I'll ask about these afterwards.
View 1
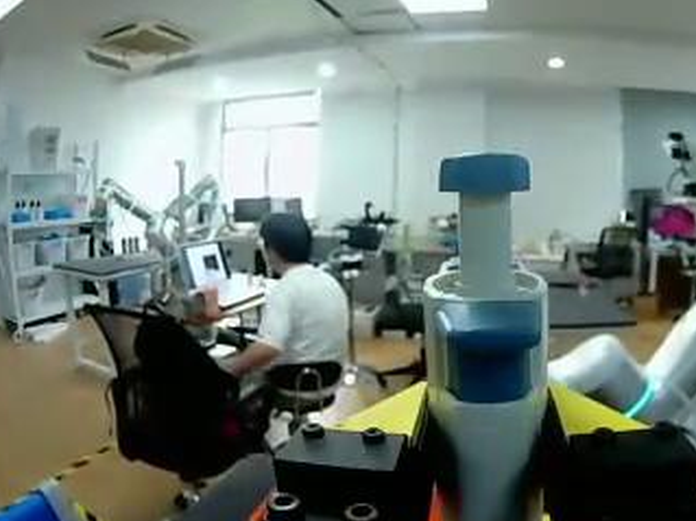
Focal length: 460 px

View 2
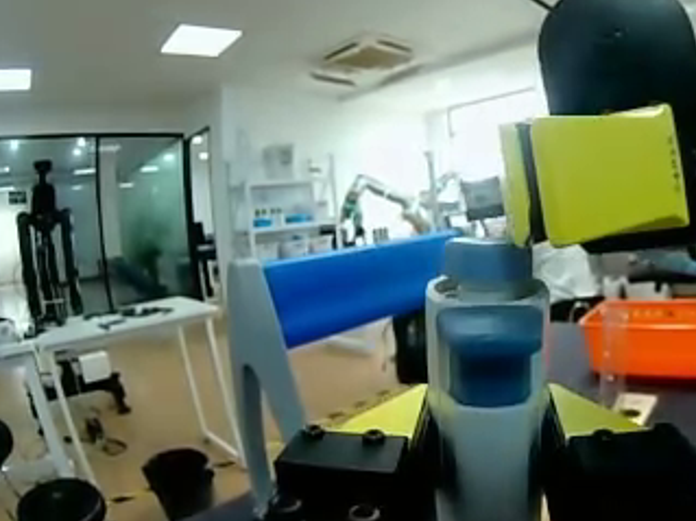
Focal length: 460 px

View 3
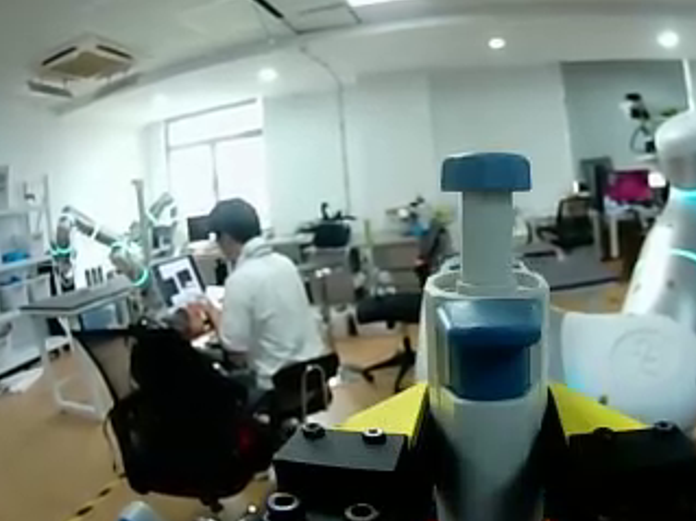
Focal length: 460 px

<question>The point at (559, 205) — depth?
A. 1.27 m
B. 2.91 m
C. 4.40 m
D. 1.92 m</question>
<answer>C</answer>
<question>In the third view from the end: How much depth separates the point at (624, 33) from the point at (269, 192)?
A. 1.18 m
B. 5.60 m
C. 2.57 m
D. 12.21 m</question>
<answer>C</answer>
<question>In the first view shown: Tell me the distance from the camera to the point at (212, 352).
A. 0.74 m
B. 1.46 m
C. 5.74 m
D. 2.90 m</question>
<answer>D</answer>
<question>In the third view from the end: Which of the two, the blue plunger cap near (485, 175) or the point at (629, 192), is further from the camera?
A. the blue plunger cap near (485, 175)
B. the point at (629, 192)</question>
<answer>B</answer>
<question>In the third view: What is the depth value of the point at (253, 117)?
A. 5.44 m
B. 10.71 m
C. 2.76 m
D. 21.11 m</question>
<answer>A</answer>
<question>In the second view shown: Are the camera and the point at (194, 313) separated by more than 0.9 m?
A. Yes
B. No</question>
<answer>A</answer>
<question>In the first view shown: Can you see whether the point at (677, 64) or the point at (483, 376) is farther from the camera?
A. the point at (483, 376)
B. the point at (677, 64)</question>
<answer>B</answer>
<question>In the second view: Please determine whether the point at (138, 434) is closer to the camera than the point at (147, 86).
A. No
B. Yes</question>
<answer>B</answer>
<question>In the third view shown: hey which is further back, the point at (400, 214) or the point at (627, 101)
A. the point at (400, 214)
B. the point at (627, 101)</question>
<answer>A</answer>
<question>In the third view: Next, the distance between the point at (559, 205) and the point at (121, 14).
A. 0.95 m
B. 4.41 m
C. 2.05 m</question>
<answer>B</answer>
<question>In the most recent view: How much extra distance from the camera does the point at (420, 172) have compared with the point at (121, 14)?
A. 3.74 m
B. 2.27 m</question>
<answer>B</answer>
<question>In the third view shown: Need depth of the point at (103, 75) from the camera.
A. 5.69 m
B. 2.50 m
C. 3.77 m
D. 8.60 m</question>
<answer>C</answer>
